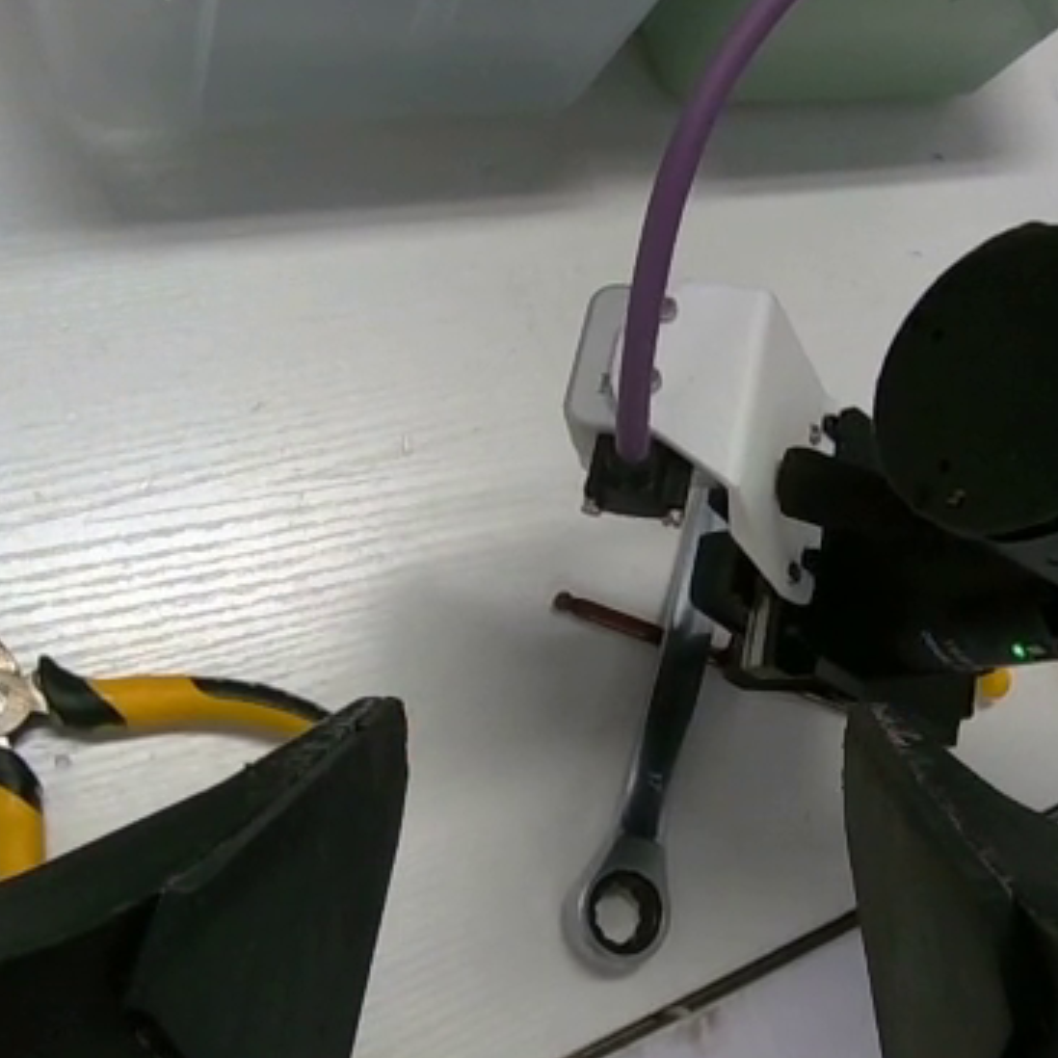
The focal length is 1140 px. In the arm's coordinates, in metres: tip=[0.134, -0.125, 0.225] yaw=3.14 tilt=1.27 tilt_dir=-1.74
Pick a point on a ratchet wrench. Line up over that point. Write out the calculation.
Ratchet wrench: pixel (614, 912)
Going straight down, the gripper lands at: (299, 873)
Gap right in the image ≈ 0.100 m
Gap up in the image ≈ -0.008 m
Image right, in the arm's axes = (cos(yaw), sin(yaw)) = (cos(3.14), sin(3.14)) = (-1.000, 0.002)
Image up, in the arm's axes = (-sin(yaw), cos(yaw)) = (-0.002, -1.000)
Move = gap right × image right + gap up × image up = 0.100 × (-1.000, 0.002) + (-0.008) × (-0.002, -1.000) = (-0.100, 0.008) m
Goal = tip + move = (0.134, -0.125) + (-0.100, 0.008) = (0.034, -0.117) m
Length of the move = √((-0.100)² + 0.008²) = 0.100 m
Lined up before the move (within 0.02 m)? 0.100 ≥ 0.02, so no
